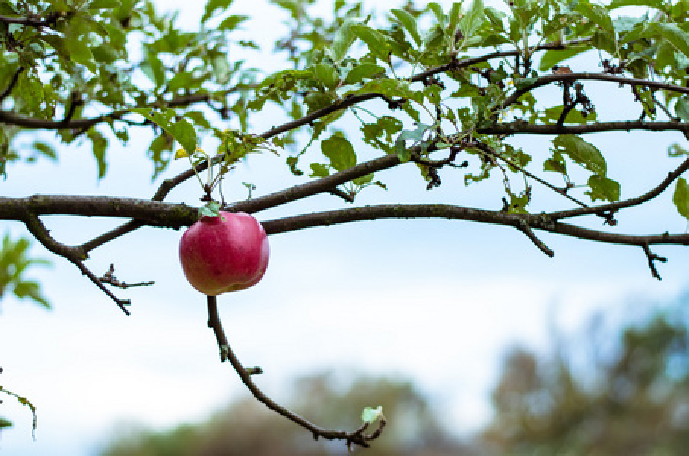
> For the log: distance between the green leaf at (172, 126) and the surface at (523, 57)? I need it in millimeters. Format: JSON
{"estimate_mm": 302}
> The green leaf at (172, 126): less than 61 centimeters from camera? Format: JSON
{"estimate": false}
